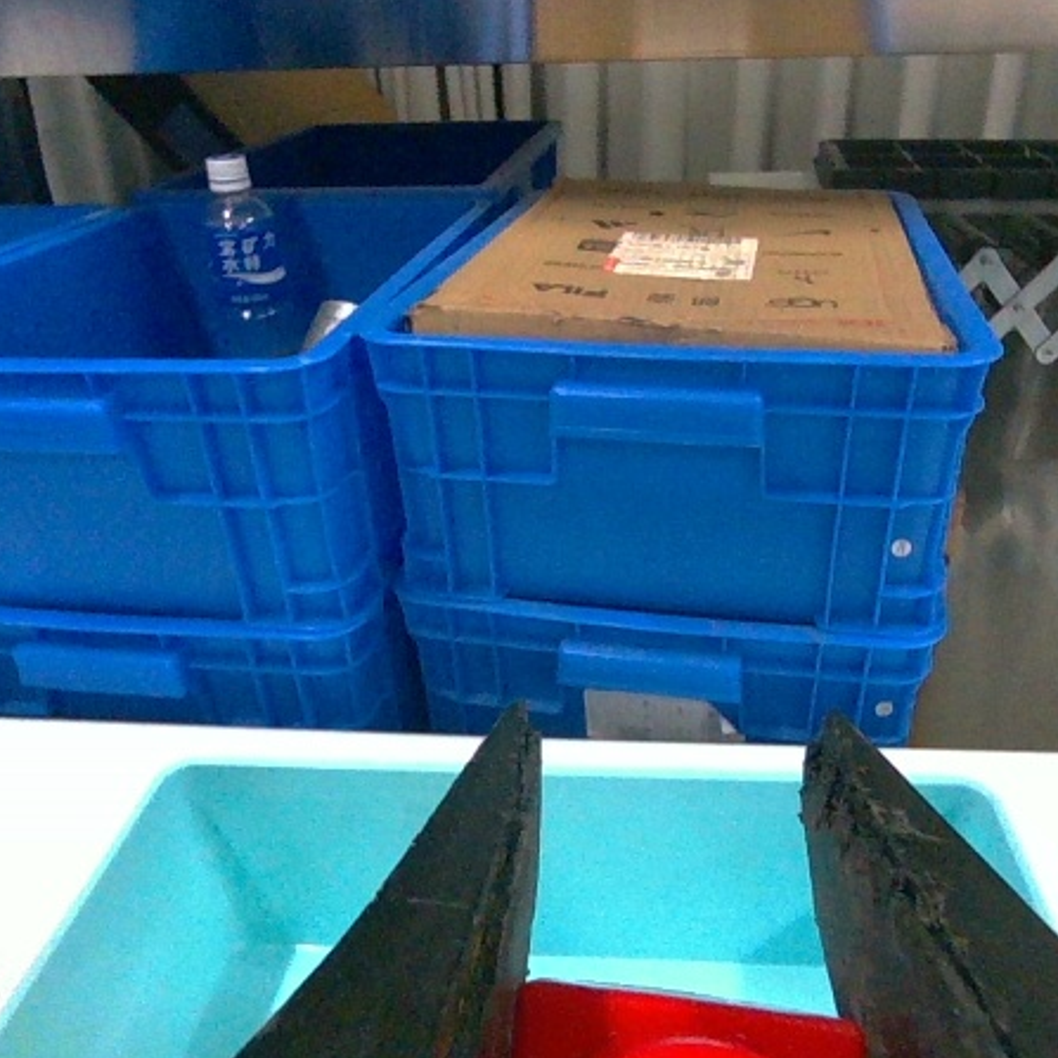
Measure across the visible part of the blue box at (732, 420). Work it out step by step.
Real size ≈ 29.6 cm
Endpoints: (393, 435), (977, 410)
Size in pixels = √((977 − 393)² + (435 − 410)²) = 585 px
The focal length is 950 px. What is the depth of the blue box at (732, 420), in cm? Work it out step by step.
Distance = focal length × real size / size in pixels = 950 × 29.6 / 585 = 48.1 cm
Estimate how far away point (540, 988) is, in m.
0.086
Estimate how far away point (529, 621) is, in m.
0.548
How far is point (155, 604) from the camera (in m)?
0.540
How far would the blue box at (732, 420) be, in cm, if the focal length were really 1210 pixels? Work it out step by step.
Distance = focal length × real size / size in pixels = 1210 × 29.6 / 585 = 61.2 cm
